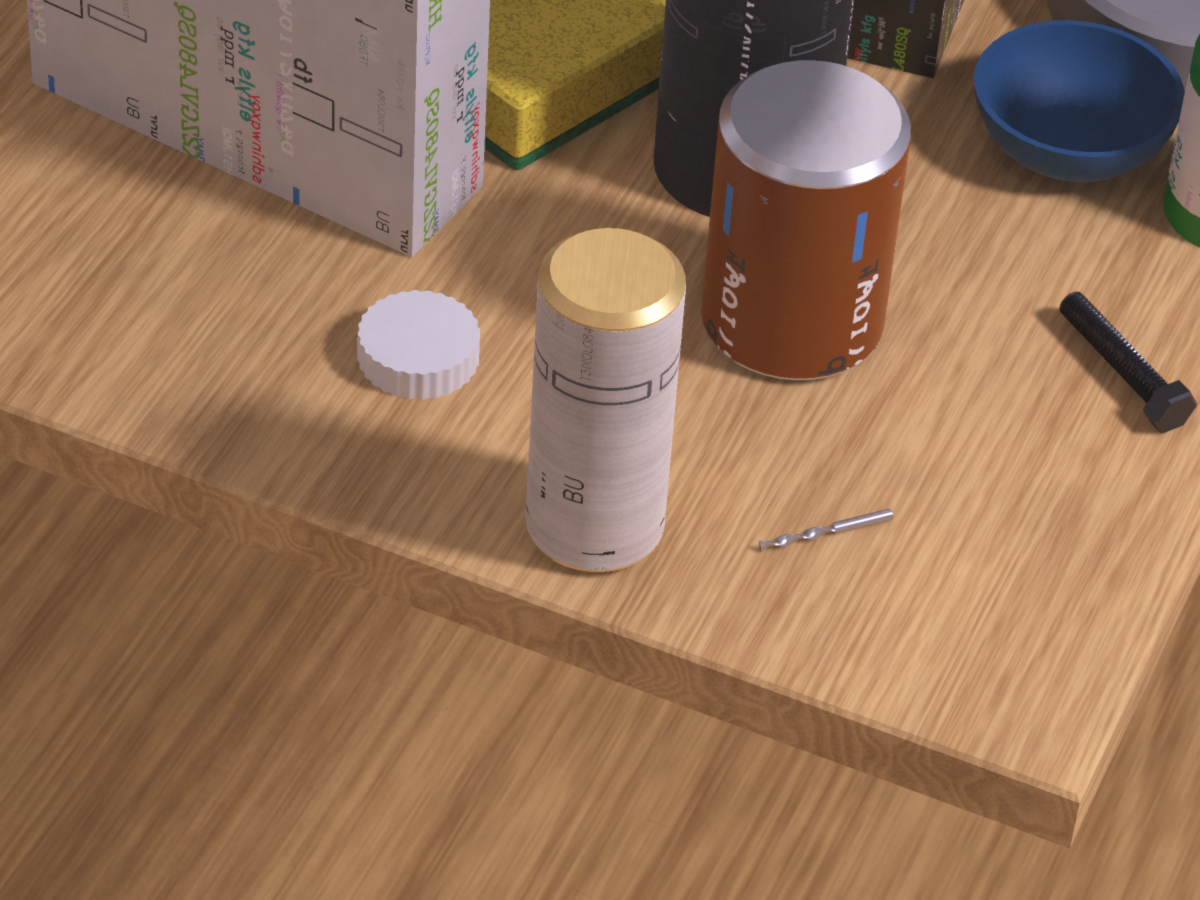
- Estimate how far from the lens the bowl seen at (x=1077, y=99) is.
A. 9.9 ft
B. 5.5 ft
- B
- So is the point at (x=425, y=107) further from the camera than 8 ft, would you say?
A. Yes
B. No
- B
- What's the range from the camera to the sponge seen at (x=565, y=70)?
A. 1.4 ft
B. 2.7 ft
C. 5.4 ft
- C
